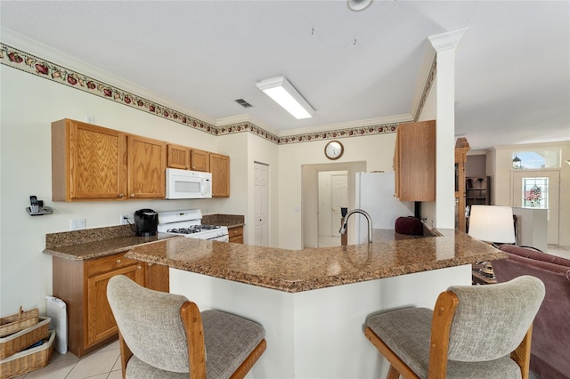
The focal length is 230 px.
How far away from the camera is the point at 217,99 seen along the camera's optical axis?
316 centimetres

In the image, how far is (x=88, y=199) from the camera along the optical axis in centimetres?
215

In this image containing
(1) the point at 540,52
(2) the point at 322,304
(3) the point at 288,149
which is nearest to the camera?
(2) the point at 322,304

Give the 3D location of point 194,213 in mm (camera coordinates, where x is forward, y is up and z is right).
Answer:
(3465, -354, -1356)

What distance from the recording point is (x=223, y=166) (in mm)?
3836

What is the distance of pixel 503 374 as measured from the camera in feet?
2.54

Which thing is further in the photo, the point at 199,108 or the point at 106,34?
the point at 199,108

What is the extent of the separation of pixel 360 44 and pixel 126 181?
8.67 feet

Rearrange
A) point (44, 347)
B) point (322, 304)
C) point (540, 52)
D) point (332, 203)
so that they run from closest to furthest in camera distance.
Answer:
point (322, 304) → point (44, 347) → point (540, 52) → point (332, 203)

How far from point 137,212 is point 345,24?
280cm

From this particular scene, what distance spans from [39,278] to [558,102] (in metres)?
6.51

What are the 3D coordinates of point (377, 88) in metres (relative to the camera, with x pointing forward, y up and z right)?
(2.82, 1.24, 1.13)

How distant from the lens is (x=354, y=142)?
4.21 m

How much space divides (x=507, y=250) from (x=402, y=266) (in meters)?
1.75

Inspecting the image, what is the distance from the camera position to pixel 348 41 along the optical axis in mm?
1952

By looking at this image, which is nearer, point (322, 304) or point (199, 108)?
point (322, 304)

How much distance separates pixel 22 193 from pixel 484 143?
849 centimetres

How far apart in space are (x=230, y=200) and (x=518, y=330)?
3658 mm

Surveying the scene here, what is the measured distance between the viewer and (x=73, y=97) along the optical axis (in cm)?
229

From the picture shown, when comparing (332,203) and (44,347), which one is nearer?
(44,347)

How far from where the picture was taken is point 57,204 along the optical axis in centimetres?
215

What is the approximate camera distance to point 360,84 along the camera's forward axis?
8.96 ft

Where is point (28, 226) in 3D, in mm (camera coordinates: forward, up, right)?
(1965, -314, -2186)
